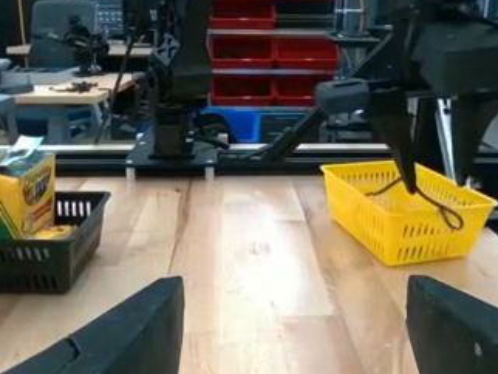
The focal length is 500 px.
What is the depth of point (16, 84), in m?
1.98
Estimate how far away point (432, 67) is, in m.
0.34
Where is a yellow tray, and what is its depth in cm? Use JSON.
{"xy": [395, 223], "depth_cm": 42.6}
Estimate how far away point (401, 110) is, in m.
0.39
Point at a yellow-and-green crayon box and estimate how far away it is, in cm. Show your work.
Location: (20, 181)
Edges: (20, 156), (20, 238)
Apparent size = 238 - 156 = 82 px
Actual size ≈ 6.4 cm
Distance = focal length × actual size / apparent size = 500 × 6.4 / 82 = 39.0 cm
